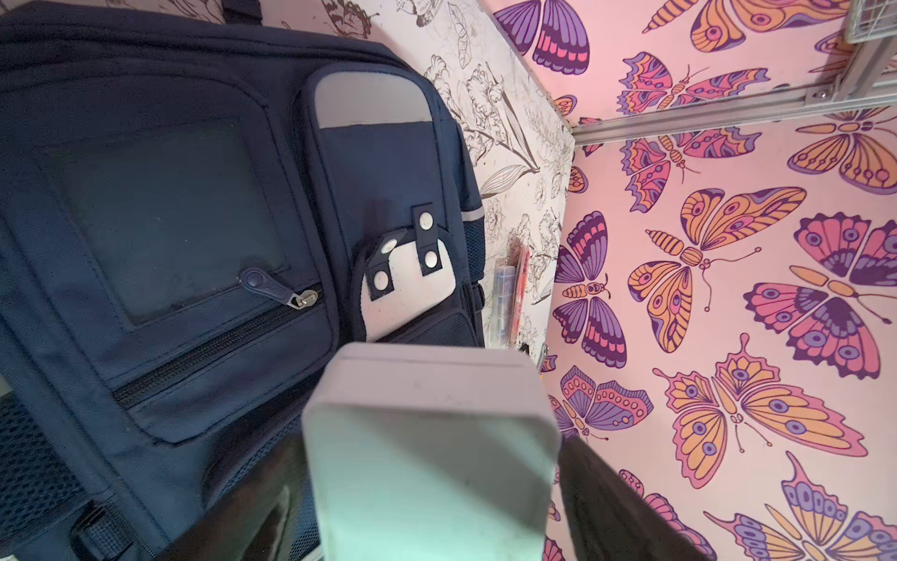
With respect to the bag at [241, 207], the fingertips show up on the right side of the frame.
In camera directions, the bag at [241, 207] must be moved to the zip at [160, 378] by 0.027 metres to the left, 0.085 metres down and 0.023 metres back.
